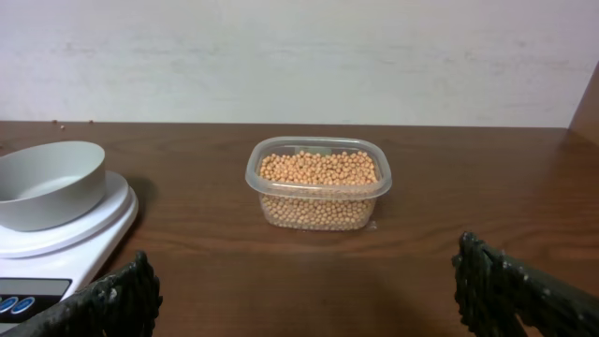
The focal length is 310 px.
Q1. If I wanted my jaws lined up with the white scale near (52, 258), how far would I slide sideways?
A1. 232 mm to the left.

Q2. Tool tip moves 350 mm along its heading. Still short of the white scale afterwards?
A2. No.

